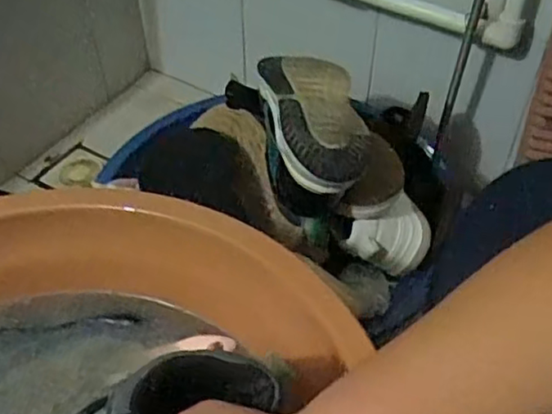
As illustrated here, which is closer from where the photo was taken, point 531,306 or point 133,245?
point 531,306

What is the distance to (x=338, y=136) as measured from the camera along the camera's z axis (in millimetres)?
644

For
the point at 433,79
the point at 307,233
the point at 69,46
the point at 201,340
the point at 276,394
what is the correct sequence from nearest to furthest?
1. the point at 276,394
2. the point at 201,340
3. the point at 307,233
4. the point at 433,79
5. the point at 69,46

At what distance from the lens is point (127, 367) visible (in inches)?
20.39

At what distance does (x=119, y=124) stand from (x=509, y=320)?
3.924 feet

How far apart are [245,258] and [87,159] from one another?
0.748m

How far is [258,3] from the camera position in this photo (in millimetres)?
1115

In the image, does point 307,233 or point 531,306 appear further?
point 307,233

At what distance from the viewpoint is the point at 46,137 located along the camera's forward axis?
1.360 m

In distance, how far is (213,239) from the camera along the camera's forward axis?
0.514m

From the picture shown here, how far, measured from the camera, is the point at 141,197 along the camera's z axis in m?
0.534

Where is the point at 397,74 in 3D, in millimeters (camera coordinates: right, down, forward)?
(220, -239, 1142)

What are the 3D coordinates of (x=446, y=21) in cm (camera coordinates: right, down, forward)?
(23.6, -25.7, 87.5)

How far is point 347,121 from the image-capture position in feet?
2.184

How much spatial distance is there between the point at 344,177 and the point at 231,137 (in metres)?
0.231

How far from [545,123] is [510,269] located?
1.787 ft

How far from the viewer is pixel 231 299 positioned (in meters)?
0.521

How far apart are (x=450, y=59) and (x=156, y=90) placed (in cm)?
61.0

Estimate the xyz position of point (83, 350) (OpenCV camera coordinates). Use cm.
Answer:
(-15.6, 11.7, 53.1)

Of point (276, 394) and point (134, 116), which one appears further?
point (134, 116)

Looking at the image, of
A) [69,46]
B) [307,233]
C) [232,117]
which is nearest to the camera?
[307,233]

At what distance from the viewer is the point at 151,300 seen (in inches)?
21.89

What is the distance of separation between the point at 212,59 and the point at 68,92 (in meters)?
0.308
